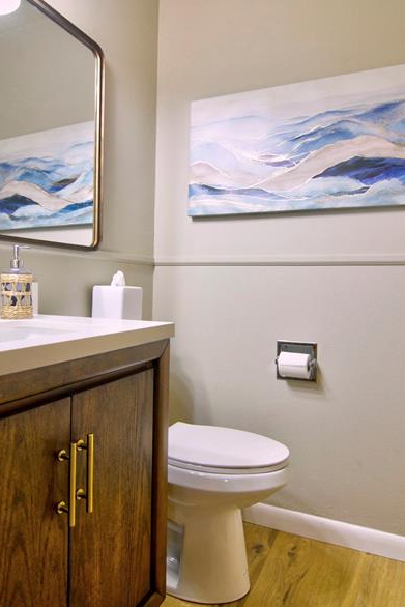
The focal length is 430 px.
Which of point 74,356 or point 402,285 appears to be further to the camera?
point 402,285

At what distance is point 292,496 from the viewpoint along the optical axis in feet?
5.69

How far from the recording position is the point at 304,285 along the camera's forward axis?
169 cm

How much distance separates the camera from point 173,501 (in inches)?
52.7

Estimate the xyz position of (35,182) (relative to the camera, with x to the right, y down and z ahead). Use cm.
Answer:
(-52, -37, 131)

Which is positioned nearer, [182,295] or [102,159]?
[102,159]

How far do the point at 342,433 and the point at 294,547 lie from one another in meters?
0.45

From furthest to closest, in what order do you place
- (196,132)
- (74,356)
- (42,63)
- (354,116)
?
(196,132), (354,116), (42,63), (74,356)

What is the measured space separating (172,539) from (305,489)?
0.54 metres

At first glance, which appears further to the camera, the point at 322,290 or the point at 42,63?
the point at 322,290

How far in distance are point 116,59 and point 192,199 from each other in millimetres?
625

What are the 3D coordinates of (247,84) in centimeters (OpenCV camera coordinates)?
(19, -92, 176)

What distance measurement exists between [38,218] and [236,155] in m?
0.85

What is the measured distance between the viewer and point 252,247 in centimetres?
177

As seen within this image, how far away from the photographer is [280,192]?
168 centimetres

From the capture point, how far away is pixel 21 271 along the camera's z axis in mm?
1154

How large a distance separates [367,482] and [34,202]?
1.51 metres

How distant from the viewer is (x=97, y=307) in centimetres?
152

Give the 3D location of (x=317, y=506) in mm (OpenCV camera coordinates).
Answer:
(442, 775, 1695)

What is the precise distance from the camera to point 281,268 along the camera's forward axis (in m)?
1.73

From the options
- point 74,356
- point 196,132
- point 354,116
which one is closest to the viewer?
point 74,356

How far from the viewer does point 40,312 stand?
4.48 feet

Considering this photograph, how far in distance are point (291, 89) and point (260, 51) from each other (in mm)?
241
